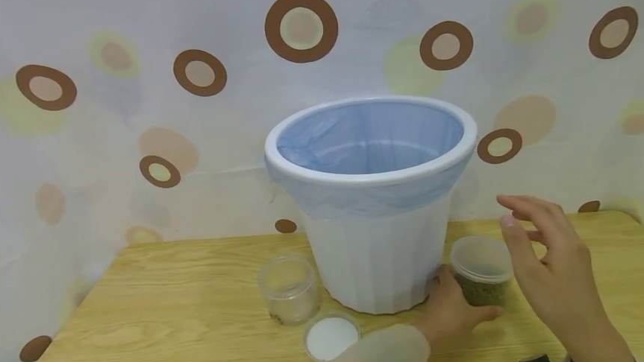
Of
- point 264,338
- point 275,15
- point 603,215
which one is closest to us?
point 275,15

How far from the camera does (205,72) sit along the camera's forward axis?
1.739ft

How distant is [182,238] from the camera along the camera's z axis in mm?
760

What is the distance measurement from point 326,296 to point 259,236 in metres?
0.215

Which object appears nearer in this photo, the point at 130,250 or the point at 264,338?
the point at 264,338

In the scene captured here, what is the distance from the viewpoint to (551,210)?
0.327 m

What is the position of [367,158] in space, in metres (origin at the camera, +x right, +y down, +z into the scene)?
(0.075, -0.041, 0.606)

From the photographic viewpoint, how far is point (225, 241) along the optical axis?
0.740m

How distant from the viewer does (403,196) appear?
1.271 feet

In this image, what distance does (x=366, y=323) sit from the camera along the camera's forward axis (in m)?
0.543

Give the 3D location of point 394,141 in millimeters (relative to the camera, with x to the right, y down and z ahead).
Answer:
(114, -70, 576)

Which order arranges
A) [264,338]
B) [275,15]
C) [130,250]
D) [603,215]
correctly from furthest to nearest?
[130,250] → [603,215] → [264,338] → [275,15]

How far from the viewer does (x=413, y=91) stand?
0.552 metres

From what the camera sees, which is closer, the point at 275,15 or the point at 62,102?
the point at 275,15

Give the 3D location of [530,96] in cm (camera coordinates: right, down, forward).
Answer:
(32.0, -14.4, 55.2)

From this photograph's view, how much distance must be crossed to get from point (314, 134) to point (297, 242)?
0.830 feet

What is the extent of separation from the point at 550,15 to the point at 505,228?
1.208 feet

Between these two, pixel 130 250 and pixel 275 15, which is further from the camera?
pixel 130 250

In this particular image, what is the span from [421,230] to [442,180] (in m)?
0.082

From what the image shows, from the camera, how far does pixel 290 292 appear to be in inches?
22.31

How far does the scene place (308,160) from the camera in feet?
1.739

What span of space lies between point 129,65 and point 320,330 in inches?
20.36

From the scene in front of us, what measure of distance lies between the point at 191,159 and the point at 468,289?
497mm
